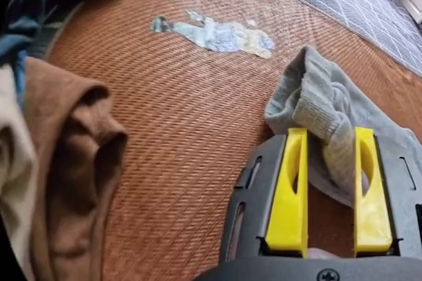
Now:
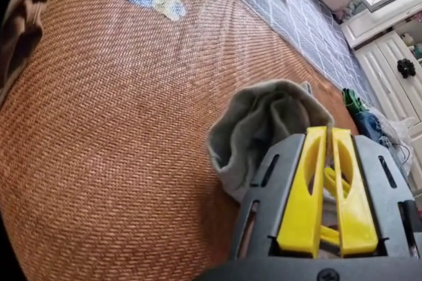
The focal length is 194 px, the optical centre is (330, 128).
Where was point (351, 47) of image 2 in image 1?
[418, 22]
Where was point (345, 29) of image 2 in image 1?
[407, 3]
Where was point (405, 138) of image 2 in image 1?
out of view
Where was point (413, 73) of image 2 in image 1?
out of view
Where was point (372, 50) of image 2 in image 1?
out of view
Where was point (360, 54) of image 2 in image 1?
out of view
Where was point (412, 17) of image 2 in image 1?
out of view
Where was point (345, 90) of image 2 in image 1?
out of view
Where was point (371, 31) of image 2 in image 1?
out of view
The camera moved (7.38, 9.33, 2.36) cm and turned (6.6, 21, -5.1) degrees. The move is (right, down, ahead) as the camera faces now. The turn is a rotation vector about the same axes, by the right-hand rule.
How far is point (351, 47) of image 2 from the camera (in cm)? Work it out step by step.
Same point in image 1: (418, 22)
Lens distortion: too large to triangulate
Depth ≈ 239.1 cm
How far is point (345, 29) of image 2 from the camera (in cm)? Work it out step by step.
Same point in image 1: (407, 3)
Lens distortion: too large to triangulate
Depth ≈ 252.9 cm
